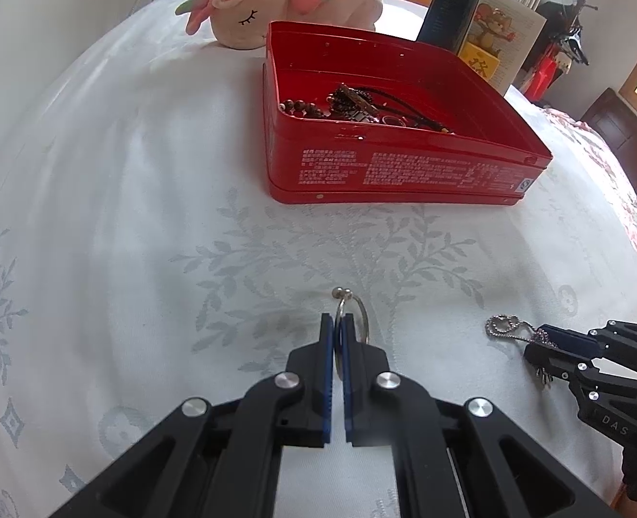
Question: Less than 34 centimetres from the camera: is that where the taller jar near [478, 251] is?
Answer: No taller jar visible.

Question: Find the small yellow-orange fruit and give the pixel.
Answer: Not in frame.

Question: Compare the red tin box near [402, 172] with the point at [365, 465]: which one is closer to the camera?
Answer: The point at [365, 465].

